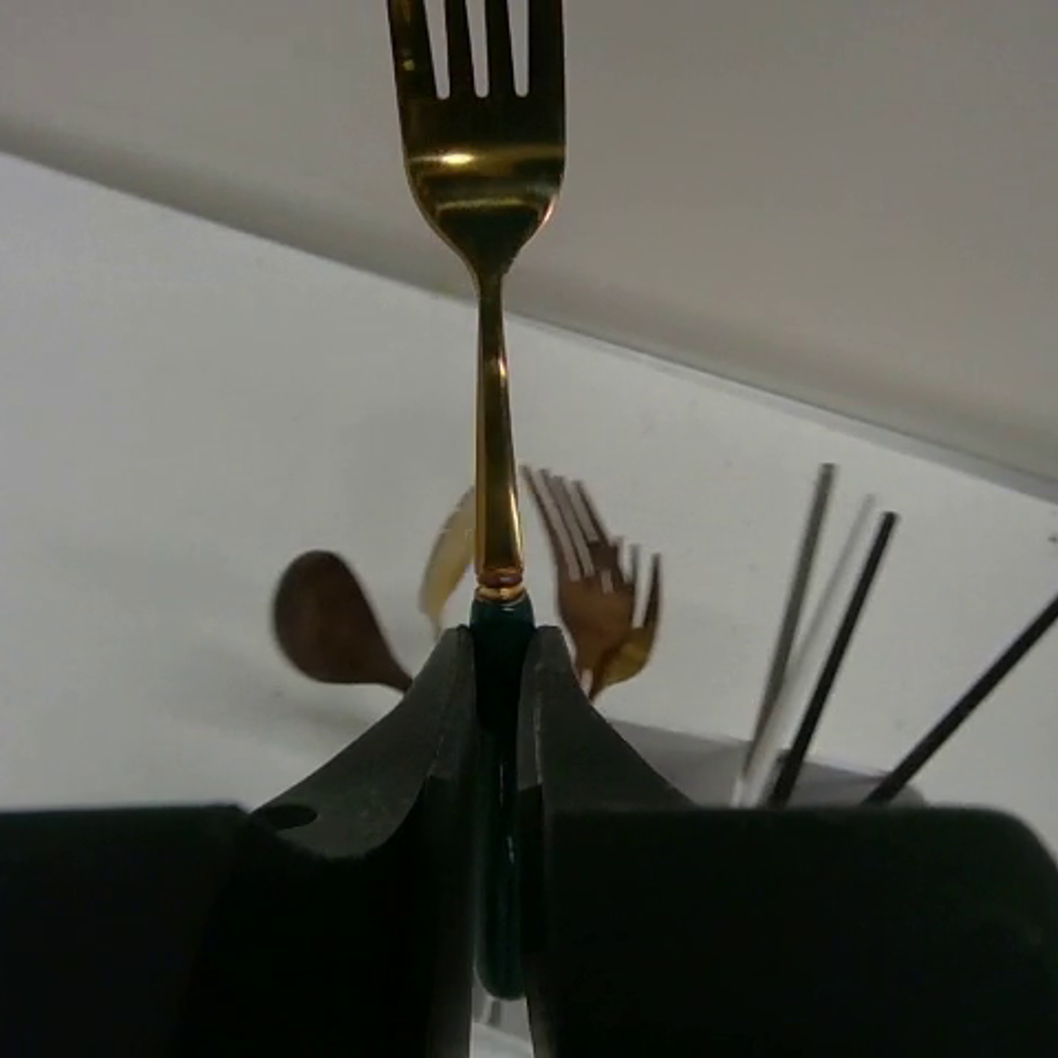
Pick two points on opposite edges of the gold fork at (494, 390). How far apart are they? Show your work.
Physical size ≈ 7.5 cm
Edge pixels: (479, 95), (506, 599)
Size in the image = √((506 − 479)² + (599 − 95)²) = 505 px
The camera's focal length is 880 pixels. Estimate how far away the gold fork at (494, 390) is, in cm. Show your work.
Distance from the camera = focal length × physical size / size in the image = 880 × 7.5 / 505 = 13.1 cm
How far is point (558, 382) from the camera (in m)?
0.421
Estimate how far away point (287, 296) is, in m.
0.410
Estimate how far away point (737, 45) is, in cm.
28.4
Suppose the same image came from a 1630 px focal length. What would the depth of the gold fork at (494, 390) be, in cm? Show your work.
Distance from the camera = focal length × physical size / size in the image = 1630 × 7.5 / 505 = 24.2 cm
